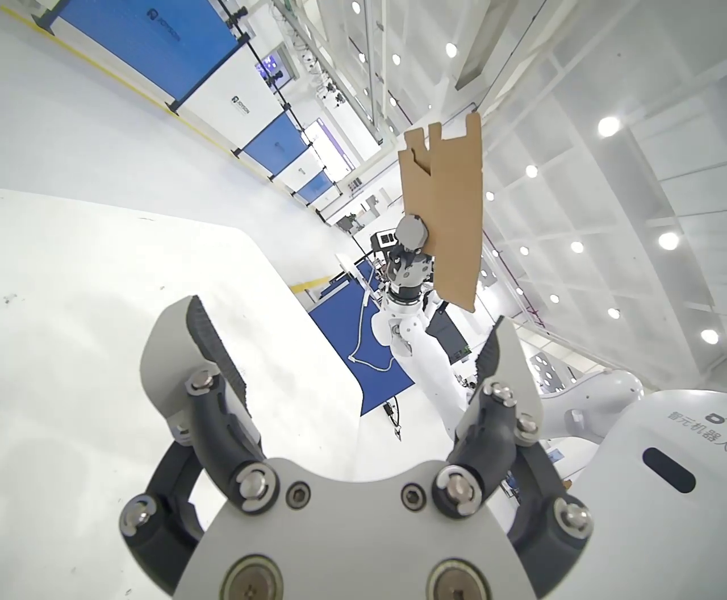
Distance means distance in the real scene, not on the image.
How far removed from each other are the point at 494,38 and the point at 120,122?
4.527m

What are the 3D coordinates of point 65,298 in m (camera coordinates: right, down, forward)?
(-0.287, -0.009, 0.251)

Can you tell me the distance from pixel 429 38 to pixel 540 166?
2.676 meters

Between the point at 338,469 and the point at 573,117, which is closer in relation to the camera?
the point at 338,469

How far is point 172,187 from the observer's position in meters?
2.051

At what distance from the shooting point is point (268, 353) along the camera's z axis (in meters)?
0.512

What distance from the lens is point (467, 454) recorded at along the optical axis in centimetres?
6.9

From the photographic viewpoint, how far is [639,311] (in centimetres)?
395.0

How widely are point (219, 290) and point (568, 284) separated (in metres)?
6.512

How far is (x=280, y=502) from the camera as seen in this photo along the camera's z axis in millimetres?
57

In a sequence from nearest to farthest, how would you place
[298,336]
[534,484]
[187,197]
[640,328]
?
[534,484]
[298,336]
[187,197]
[640,328]

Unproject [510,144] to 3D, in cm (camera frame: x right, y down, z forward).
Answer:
(258.6, -269.2, 432.7)

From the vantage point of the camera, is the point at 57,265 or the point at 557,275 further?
the point at 557,275

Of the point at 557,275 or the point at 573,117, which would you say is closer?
the point at 573,117

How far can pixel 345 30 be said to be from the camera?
17.539 feet

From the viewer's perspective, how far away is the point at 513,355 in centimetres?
9.8

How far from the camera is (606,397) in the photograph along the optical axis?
46.8cm

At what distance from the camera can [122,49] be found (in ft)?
7.185

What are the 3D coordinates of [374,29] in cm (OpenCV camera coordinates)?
(33.8, -472.8, 433.8)

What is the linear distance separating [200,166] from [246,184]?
1.067 metres

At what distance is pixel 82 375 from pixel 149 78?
151.49 inches

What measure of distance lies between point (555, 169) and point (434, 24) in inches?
110.66

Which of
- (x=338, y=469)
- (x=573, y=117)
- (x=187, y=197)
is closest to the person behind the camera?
(x=338, y=469)
